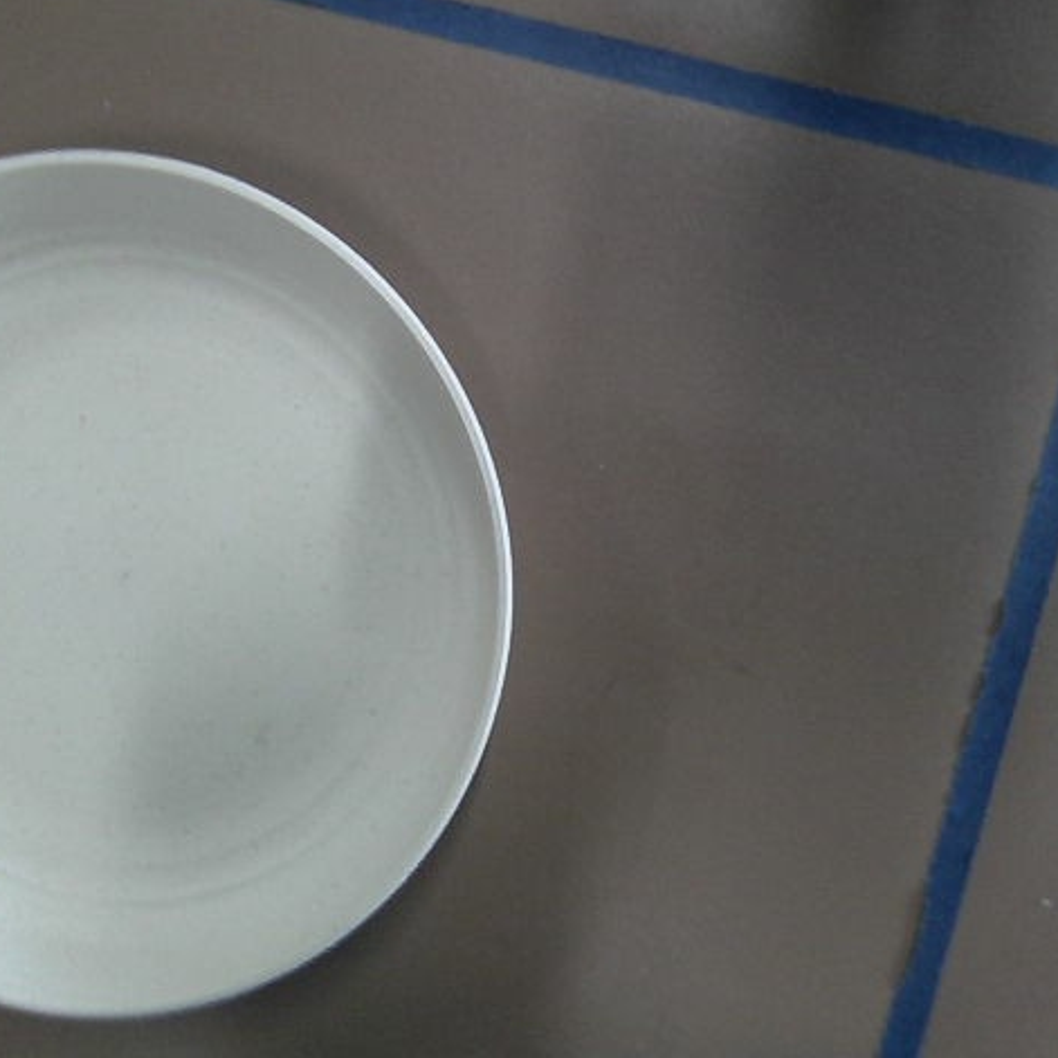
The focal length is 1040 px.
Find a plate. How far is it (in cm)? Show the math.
Location: (169, 553)
Edge pixels: (169, 160), (169, 1009)
Apparent size = 1009 - 160 = 849 px
True size ≈ 20.8 cm
Depth = focal length × true size / apparent size = 1040 × 20.8 / 849 = 25.5 cm
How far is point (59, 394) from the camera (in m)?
0.266
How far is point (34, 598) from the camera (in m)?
0.269
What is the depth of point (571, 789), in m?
0.268
